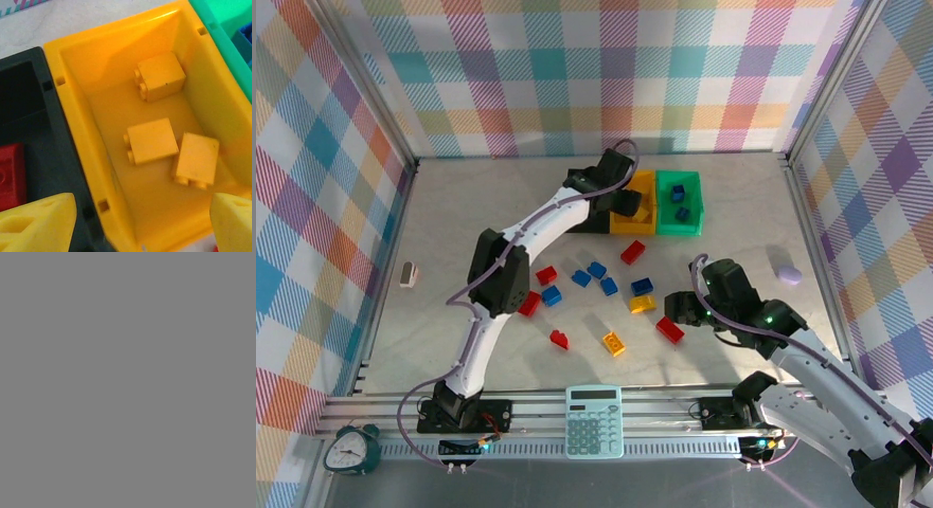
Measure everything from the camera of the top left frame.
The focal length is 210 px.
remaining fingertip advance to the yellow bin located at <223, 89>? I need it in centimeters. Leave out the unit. 7.8
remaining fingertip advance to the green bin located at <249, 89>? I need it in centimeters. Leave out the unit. 7.2
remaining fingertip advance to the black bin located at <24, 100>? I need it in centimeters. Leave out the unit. 11.3
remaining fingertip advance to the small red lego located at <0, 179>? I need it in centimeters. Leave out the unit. 7.4
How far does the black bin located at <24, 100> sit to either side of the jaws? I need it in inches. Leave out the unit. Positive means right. -4.3
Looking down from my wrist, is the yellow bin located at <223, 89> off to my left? no
